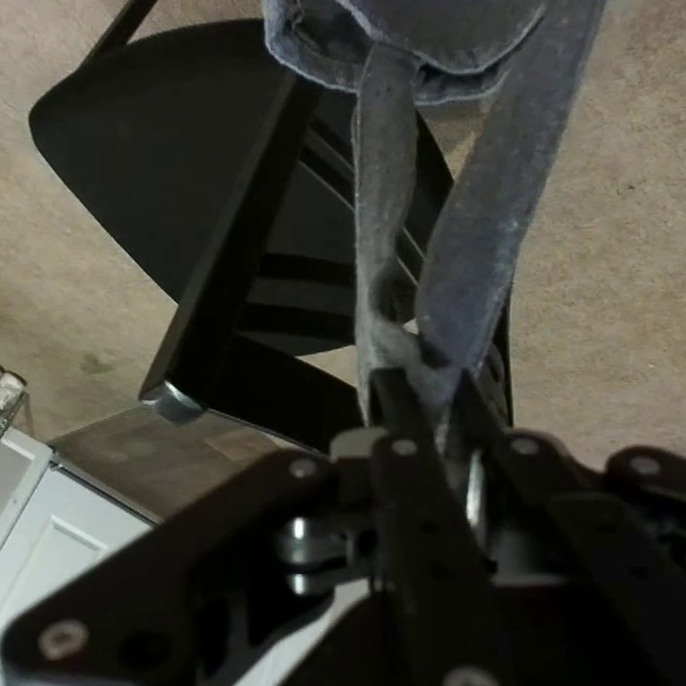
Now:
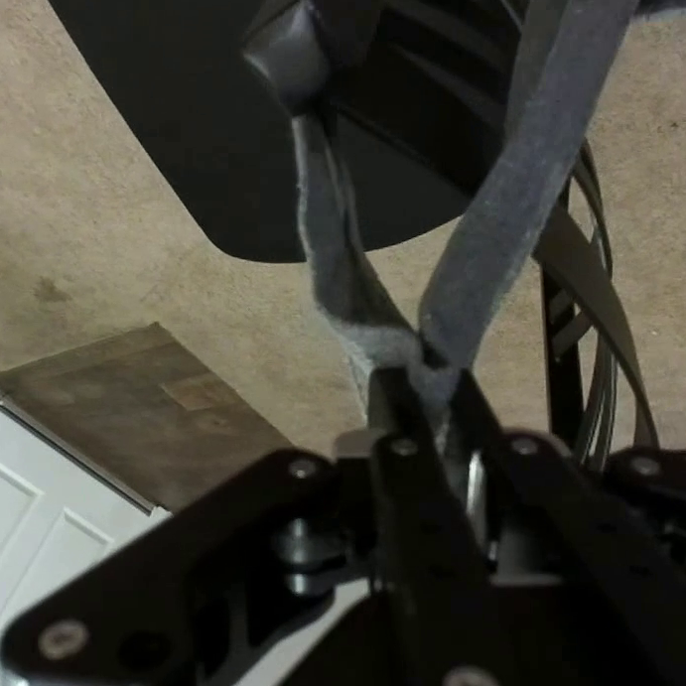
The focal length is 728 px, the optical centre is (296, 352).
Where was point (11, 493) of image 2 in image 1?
[77, 549]
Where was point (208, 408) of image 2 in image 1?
[251, 457]
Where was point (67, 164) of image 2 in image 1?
[97, 257]
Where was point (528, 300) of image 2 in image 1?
[529, 342]
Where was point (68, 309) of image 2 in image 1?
[112, 378]
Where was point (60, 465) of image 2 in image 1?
[120, 518]
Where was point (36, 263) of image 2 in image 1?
[79, 341]
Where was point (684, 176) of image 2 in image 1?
[650, 229]
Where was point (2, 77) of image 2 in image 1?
[34, 191]
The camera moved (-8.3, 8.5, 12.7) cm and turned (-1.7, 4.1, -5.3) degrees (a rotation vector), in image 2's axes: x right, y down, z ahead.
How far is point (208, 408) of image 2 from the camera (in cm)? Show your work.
In image 1: (251, 457)
Lens distortion: small
Without the rotation = (251, 457) rotated by (1.7, -4.1, 5.3) degrees = (190, 429)
Shift in y = 429 - 408 = 21 px
Pixels from centre = 429 - 352 = 77 px
Depth = (focal length × move down - pixels from centre × move ahead) / shift = (728 × 8.5 - 77 × 12.7) / 21 = (6188 - 977.9) / 21 = 5210.1 / 21 = 248.1 cm
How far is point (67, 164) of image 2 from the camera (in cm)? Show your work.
In image 1: (97, 257)
Lens distortion: small
Without the rotation = (97, 257) rotated by (1.7, -4.1, 5.3) degrees = (50, 212)
Shift in y = 212 - 164 = 48 px
Pixels from centre = 212 - 352 = -140 px
Depth = (focal length × move down - pixels from centre × move ahead) / shift = (728 × 8.5 - (-140) × 12.7) / 48 = (6188 - (-1778)) / 48 = 7966 / 48 = 166.0 cm
